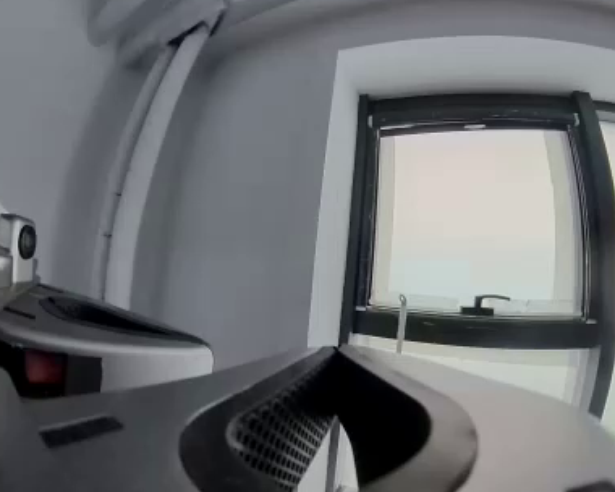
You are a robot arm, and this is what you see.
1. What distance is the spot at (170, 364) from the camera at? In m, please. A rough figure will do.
approximately 0.10 metres
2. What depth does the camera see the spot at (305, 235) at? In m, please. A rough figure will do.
approximately 0.65 metres
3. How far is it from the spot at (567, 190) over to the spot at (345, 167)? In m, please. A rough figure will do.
approximately 0.85 metres
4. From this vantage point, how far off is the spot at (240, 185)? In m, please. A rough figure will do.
approximately 0.79 metres
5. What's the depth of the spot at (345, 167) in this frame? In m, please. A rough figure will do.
approximately 0.80 metres
